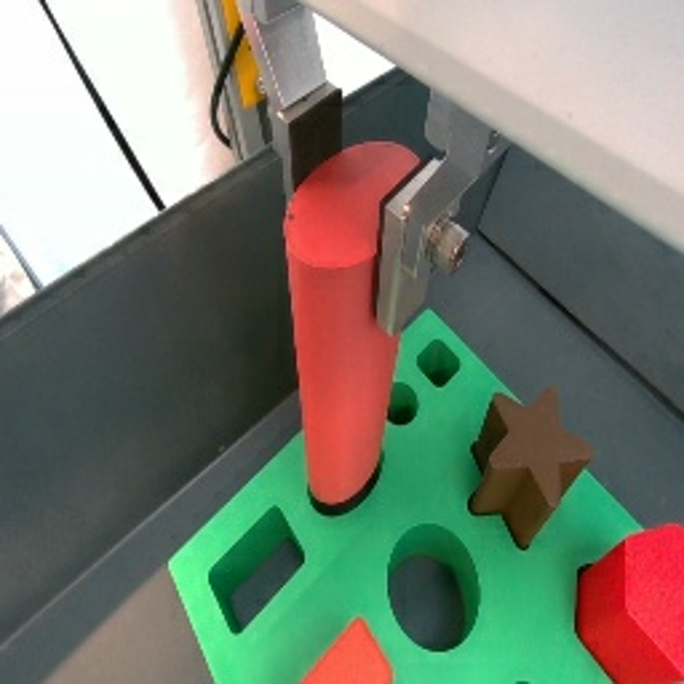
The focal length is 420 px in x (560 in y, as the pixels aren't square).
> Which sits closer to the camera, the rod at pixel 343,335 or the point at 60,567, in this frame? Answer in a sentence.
Of the rod at pixel 343,335 and the point at 60,567, nearest the camera position is the rod at pixel 343,335.
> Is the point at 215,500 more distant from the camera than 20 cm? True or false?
True.
